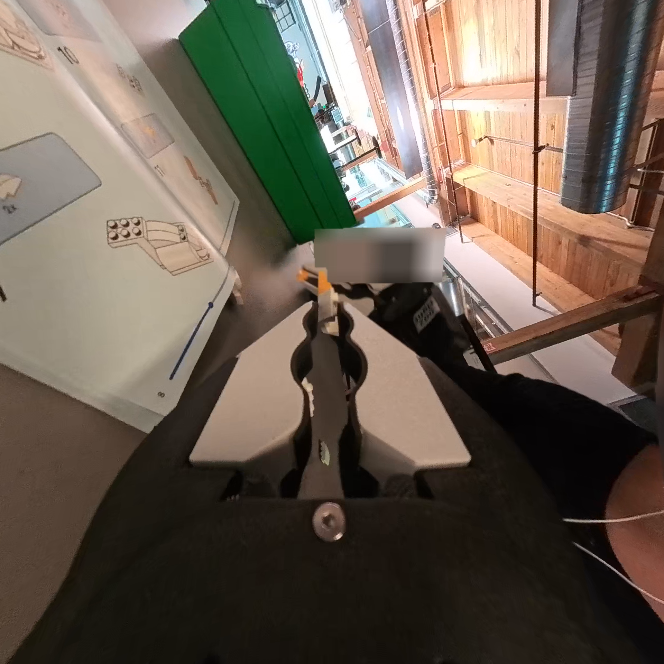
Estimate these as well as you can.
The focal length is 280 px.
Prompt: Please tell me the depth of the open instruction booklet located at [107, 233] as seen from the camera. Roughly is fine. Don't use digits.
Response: Ninety-nine millimetres

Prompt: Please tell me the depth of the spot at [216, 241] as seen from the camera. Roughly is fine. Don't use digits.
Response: One hundred ninety-three millimetres

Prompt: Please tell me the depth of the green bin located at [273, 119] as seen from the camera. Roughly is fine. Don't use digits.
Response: Three hundred forty-eight millimetres

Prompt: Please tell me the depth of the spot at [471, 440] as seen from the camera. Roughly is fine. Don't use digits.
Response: Sixty-nine millimetres

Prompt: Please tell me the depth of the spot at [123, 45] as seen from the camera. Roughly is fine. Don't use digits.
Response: One hundred eighty-six millimetres

